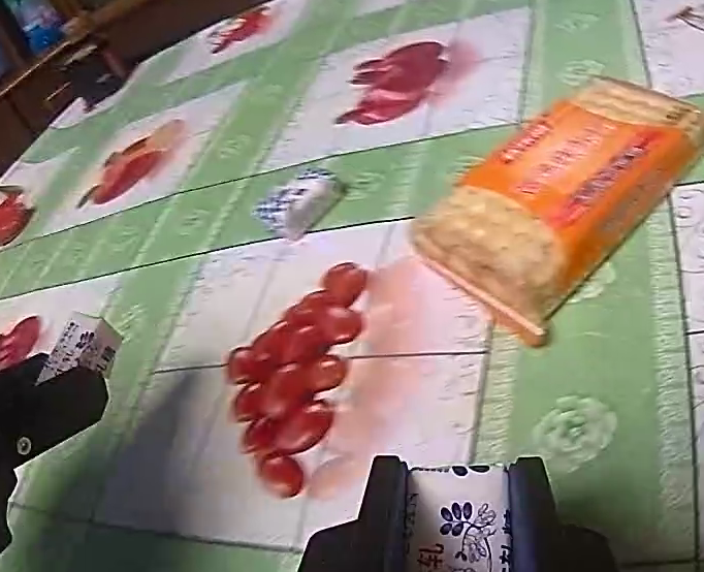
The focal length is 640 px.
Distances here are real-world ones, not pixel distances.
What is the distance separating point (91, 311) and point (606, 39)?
300mm

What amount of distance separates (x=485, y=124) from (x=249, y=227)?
119 millimetres

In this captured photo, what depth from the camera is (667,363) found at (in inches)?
6.26

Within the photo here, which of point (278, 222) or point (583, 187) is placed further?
point (278, 222)

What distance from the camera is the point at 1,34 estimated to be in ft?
4.568

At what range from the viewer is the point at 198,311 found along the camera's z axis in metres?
0.268

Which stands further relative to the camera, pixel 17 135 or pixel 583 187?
pixel 17 135

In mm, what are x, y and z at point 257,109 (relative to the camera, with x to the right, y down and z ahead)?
(-63, -113, 398)

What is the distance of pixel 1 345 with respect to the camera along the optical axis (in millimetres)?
341

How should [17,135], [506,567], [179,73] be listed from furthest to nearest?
[17,135] → [179,73] → [506,567]

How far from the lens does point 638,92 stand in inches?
8.60

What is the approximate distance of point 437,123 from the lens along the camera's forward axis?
0.971 feet

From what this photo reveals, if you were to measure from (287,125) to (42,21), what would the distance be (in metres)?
1.372

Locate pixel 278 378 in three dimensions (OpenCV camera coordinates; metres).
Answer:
(-0.026, 0.032, 0.219)

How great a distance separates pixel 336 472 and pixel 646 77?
0.709ft

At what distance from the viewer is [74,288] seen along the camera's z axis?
1.120 ft

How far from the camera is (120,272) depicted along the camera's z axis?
0.327 metres

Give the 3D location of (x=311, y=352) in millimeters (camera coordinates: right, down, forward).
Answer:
(-14, 23, 221)

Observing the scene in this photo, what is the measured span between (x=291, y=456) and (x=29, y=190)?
45.6 centimetres

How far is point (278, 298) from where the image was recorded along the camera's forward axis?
25.0cm

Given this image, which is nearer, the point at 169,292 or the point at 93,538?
the point at 93,538

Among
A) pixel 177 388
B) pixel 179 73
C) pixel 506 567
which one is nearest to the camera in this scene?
pixel 506 567

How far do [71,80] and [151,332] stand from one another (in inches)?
17.96
